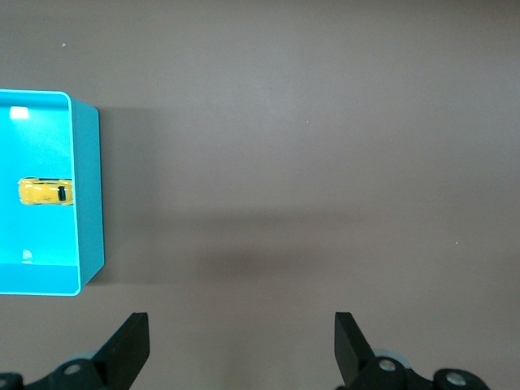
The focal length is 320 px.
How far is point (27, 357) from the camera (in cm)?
63.7
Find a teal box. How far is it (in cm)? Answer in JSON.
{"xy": [51, 237], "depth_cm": 59.7}
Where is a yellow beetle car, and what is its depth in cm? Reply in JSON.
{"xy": [36, 190], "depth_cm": 55.7}
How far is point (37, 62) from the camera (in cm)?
54.6
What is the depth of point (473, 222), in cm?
60.3
